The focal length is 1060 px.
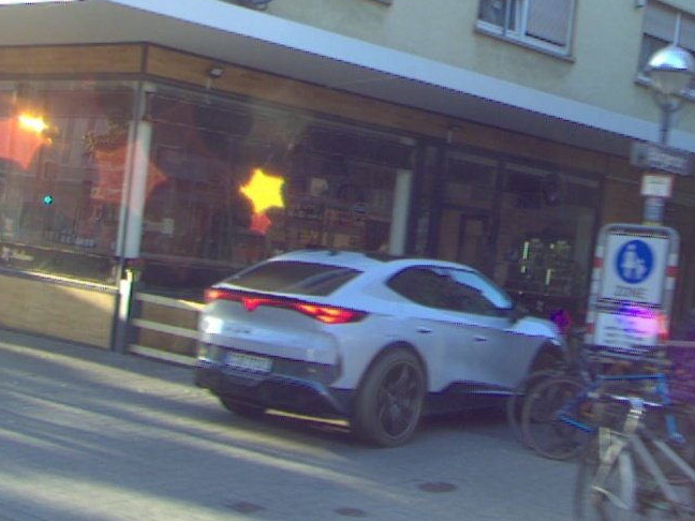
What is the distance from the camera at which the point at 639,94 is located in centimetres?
1858

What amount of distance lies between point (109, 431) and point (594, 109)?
360 inches

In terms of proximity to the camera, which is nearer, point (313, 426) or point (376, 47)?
point (313, 426)

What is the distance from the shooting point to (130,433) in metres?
8.76

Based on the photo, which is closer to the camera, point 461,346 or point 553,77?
point 461,346

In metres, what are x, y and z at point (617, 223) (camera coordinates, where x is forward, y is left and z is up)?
(18.43, -4.76, 0.63)

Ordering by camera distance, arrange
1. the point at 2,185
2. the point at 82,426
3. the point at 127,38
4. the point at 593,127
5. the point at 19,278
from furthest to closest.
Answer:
the point at 2,185, the point at 593,127, the point at 19,278, the point at 127,38, the point at 82,426

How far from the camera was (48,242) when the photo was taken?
17.3 m

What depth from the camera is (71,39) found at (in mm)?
13272

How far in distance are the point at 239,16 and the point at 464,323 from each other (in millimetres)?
4240

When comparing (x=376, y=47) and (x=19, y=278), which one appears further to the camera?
(x=19, y=278)

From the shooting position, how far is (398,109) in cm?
1527

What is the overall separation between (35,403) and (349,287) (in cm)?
311

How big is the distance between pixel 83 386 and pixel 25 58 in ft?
17.8

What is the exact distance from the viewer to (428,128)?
1563 centimetres

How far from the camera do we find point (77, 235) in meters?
17.0

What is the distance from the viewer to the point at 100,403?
9964 mm

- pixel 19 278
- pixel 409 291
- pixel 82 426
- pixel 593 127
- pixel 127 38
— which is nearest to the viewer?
pixel 82 426

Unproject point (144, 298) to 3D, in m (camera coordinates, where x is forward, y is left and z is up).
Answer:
(12.66, 2.39, -0.44)

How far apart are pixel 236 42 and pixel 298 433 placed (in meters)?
4.80

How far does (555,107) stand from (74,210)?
26.4 ft

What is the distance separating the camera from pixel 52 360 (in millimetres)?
12070

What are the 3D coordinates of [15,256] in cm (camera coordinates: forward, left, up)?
(1413, 434, 4)
